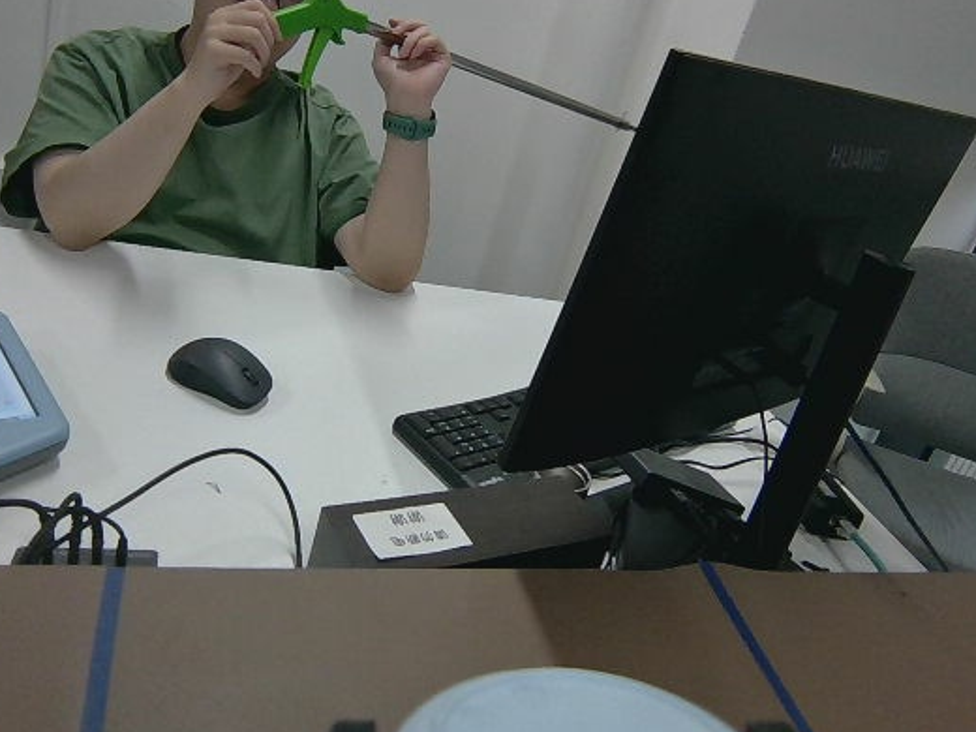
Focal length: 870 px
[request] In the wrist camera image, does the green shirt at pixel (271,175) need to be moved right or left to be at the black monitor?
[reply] Right.
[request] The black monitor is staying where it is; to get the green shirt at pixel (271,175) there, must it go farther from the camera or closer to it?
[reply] Closer.
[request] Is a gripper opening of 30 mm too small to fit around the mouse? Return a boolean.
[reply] True
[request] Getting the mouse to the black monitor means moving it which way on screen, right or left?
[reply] Right.
